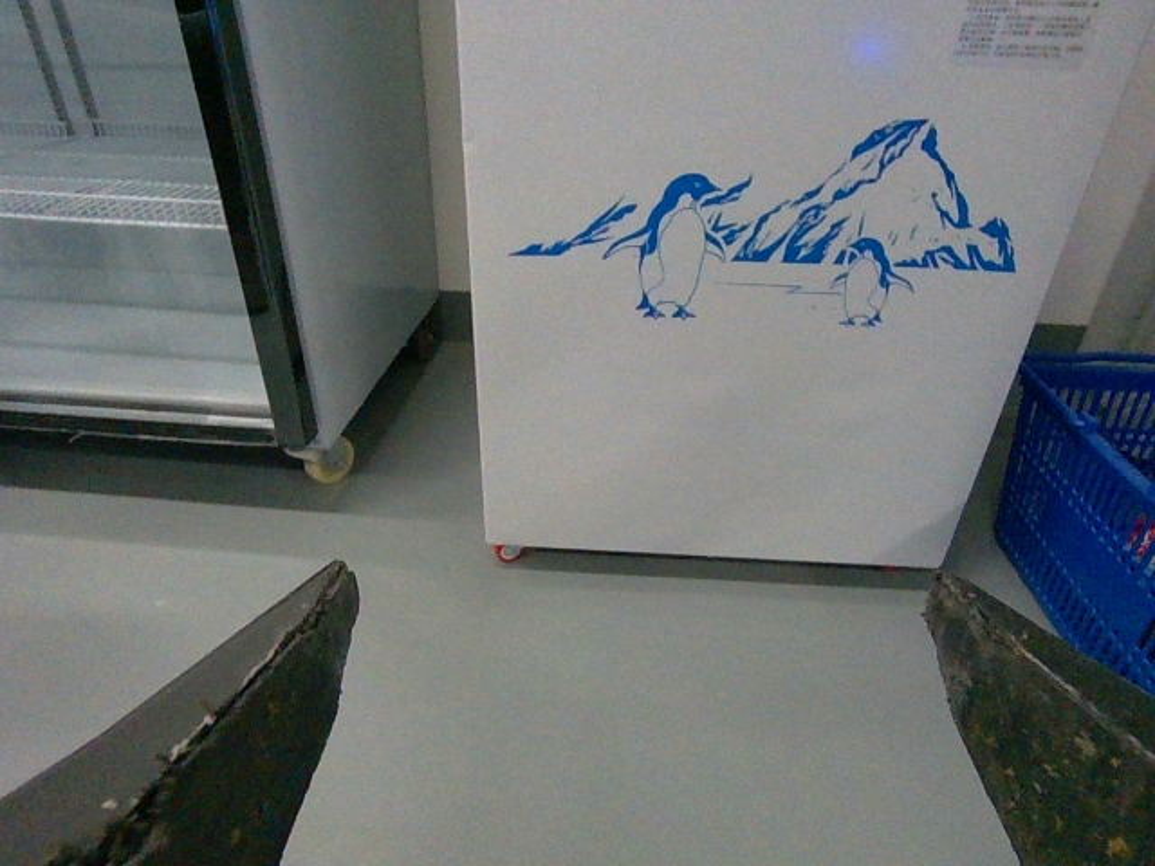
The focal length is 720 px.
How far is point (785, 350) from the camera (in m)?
0.643
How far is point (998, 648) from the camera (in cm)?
8.4
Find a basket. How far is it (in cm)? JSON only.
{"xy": [1076, 509], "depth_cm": 71.1}
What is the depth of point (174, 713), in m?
0.069
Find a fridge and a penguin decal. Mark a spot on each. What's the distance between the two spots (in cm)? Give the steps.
Fridge: at (767, 226), depth ≈ 58.8 cm
Penguin decal: at (863, 287), depth ≈ 60.8 cm
Gap in the image plane ≈ 9.8 cm
Depth gap = 60.8 − 58.8 = 2.0 cm
Straight-line distance = √(gap in the image plane² + depth gap²) = √(9.8² + 2.0²) = 10.0 cm
